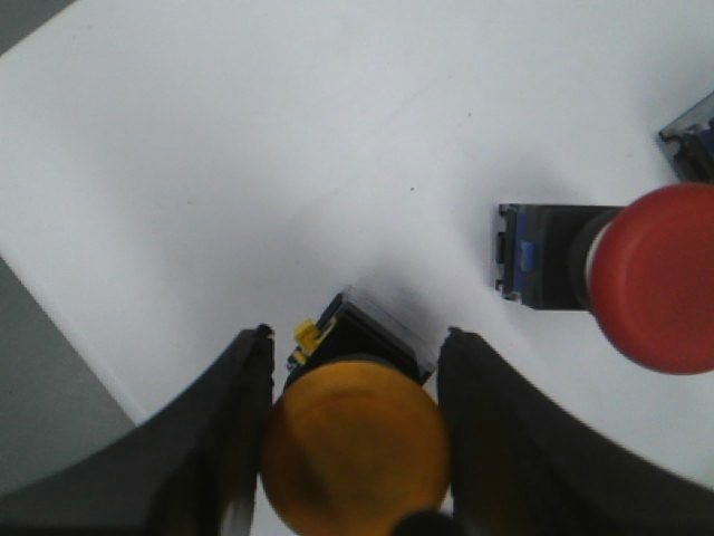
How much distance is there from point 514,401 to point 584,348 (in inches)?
4.66

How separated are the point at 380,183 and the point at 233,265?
2.15 inches

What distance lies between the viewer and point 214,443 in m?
0.074

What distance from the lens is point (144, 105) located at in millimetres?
174

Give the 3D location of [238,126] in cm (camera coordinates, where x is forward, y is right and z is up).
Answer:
(17.5, -3.8, 3.8)

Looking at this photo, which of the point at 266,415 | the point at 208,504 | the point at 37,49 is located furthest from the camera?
the point at 37,49

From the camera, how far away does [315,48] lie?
6.88 inches

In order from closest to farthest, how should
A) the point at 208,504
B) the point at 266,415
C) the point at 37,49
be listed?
the point at 208,504 < the point at 266,415 < the point at 37,49

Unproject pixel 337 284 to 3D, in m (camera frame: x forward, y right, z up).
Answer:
(0.181, -0.007, -0.013)

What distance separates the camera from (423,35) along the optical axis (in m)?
0.176

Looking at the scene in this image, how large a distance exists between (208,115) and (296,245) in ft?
0.162

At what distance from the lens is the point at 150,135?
0.572ft

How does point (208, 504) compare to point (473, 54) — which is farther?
point (473, 54)

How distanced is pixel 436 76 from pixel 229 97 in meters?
0.066

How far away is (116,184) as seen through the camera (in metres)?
0.175

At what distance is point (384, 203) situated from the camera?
0.589ft

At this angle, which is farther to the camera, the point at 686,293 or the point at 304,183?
the point at 304,183

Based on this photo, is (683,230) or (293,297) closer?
(683,230)

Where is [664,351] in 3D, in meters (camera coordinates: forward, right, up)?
(0.108, 0.060, -0.021)

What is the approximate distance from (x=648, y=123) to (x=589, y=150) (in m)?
0.021

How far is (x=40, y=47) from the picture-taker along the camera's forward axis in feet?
0.561

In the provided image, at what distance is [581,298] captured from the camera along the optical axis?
0.124m
